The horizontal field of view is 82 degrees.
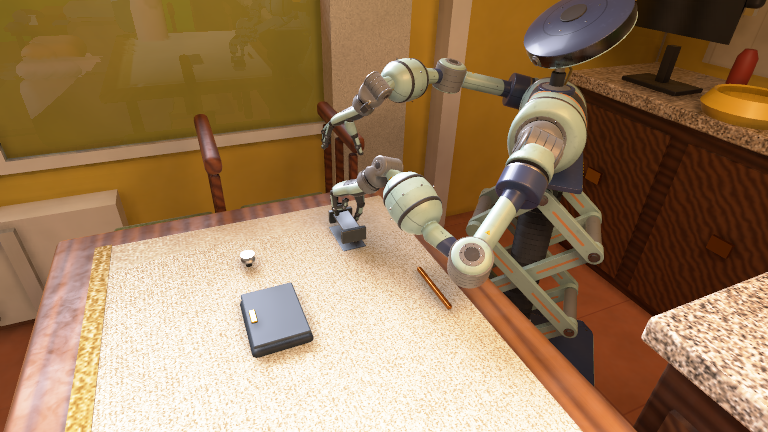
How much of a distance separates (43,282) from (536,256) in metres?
1.915

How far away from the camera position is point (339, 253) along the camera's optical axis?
47.66 inches

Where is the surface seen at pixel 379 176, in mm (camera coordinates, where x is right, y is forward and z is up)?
(-11, 1107, 98)

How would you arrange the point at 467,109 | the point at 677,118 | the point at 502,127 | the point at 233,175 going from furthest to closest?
the point at 502,127
the point at 467,109
the point at 233,175
the point at 677,118

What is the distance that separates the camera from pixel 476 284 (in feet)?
3.176

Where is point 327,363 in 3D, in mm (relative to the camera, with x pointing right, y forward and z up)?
(-114, 900, -297)

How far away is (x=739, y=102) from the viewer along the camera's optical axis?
1.603 metres

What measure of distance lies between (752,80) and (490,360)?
2.526 metres

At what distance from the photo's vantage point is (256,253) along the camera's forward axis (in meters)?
1.199

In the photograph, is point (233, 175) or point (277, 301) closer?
point (277, 301)

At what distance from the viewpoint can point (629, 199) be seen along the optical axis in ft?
6.827

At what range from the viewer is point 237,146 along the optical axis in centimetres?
204.1

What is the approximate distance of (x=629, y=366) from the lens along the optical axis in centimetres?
186.0

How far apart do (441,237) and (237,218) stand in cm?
68.8

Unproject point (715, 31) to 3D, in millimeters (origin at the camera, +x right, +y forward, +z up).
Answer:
(1303, 1756, 725)

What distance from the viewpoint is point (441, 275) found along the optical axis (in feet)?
3.759

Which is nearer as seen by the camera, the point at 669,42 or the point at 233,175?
the point at 233,175

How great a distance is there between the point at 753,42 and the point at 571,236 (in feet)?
6.627

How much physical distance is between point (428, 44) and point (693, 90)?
118.3 centimetres

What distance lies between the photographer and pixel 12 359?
179.0cm

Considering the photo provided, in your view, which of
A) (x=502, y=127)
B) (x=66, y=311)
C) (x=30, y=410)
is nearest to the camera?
(x=30, y=410)

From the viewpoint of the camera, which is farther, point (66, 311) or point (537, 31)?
point (537, 31)

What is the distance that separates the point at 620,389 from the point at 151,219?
6.981 feet
